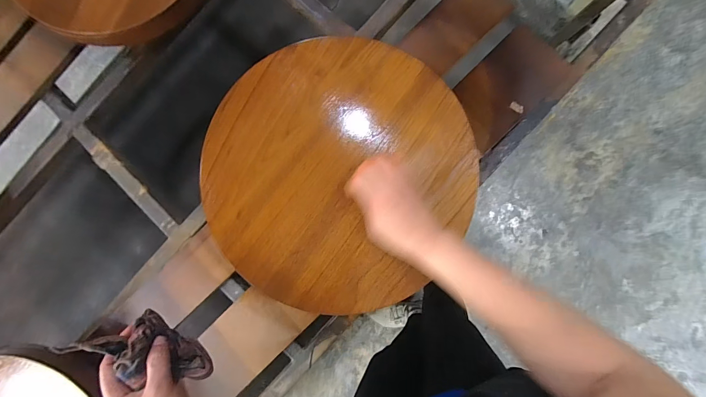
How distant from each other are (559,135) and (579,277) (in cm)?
54.0

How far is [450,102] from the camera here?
18.49 inches

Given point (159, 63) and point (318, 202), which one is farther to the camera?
point (159, 63)

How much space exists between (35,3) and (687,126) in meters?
1.870

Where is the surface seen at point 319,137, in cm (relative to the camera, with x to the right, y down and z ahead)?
(-5.0, -9.1, 48.5)

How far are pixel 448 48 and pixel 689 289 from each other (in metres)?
1.343

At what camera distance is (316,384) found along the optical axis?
4.235 feet

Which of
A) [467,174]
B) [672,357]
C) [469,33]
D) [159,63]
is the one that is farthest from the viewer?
[672,357]

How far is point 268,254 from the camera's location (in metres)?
0.485

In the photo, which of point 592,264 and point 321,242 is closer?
point 321,242

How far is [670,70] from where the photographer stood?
1.192 meters

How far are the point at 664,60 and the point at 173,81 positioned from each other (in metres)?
1.704

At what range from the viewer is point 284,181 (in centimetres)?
48.9

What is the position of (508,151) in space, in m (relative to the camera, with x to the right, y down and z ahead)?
(0.269, -0.082, 0.560)

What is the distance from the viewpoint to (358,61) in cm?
48.4

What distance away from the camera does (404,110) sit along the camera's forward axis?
0.478 m

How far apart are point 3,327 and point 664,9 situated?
2498mm

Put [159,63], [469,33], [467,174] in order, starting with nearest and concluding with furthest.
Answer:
[467,174]
[469,33]
[159,63]

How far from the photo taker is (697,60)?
118.8 cm

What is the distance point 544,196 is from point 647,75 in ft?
1.941

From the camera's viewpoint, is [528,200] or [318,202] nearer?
[318,202]

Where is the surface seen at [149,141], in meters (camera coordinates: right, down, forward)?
(-0.589, -0.165, 0.936)

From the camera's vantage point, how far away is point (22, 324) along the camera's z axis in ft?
3.309
